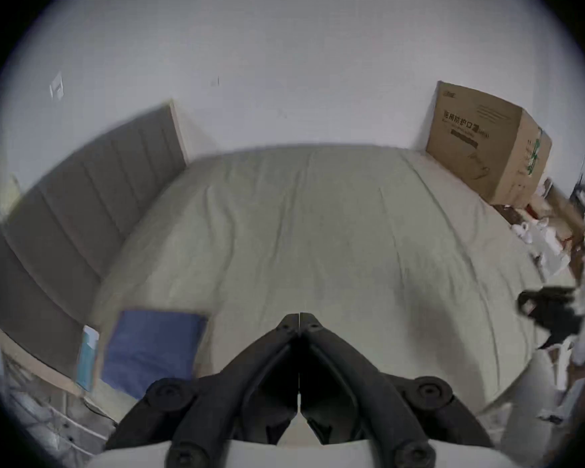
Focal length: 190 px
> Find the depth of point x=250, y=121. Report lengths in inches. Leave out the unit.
34.5
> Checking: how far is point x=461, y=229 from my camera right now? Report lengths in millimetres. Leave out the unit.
431
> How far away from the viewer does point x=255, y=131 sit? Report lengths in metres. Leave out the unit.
0.916
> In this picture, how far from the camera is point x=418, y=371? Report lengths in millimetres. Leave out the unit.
208
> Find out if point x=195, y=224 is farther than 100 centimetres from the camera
no
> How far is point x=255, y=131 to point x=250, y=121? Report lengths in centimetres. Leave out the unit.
6.4
